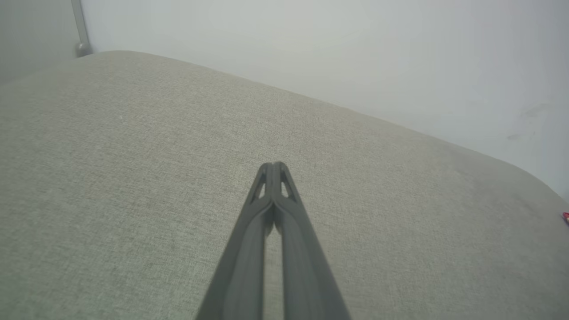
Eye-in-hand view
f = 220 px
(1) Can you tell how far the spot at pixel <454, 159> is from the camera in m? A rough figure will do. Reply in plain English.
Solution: The spot at pixel <454, 159> sits 0.41 metres from the camera.
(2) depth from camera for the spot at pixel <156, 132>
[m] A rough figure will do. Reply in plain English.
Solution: The spot at pixel <156, 132> lies at roughly 0.25 metres from the camera.
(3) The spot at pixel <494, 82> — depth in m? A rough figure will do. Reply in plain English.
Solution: The z-distance from the camera to the spot at pixel <494, 82> is 0.59 metres.
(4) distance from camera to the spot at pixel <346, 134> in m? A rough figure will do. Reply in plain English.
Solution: The range from the camera to the spot at pixel <346, 134> is 0.37 metres.
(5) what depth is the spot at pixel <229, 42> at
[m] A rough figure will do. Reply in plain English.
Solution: In camera coordinates, the spot at pixel <229, 42> has a depth of 0.62 metres.
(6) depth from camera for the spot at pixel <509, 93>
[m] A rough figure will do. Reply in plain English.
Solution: The depth of the spot at pixel <509, 93> is 0.60 metres.
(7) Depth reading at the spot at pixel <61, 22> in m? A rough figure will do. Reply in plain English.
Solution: The camera is separated from the spot at pixel <61, 22> by 0.56 metres.
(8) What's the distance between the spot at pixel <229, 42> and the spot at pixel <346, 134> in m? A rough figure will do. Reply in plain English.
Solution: The distance from the spot at pixel <229, 42> to the spot at pixel <346, 134> is 0.46 metres.
